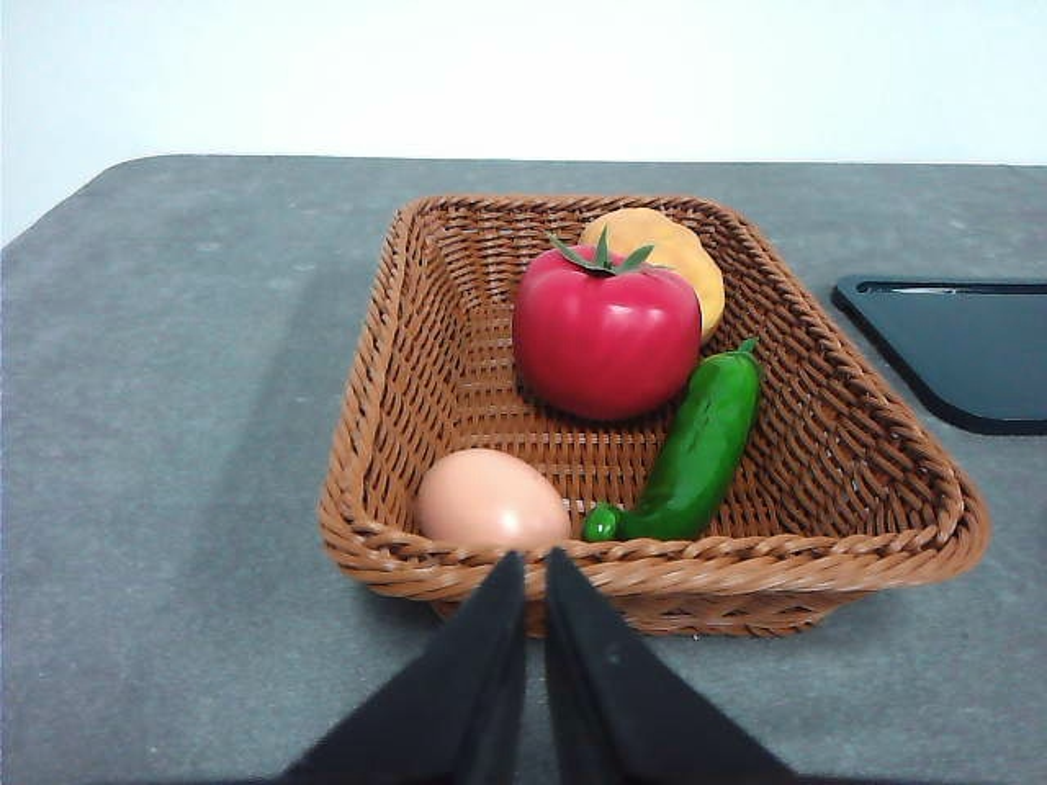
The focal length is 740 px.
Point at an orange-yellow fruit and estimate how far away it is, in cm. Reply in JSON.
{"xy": [671, 252], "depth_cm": 36.0}
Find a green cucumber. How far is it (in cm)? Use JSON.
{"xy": [696, 444], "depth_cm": 28.8}
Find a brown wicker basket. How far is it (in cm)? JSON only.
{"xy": [378, 394], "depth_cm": 26.3}
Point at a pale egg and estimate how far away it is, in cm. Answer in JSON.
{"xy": [493, 499], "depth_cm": 24.7}
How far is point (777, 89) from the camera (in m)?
0.681
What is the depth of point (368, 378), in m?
0.273
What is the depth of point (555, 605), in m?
0.101
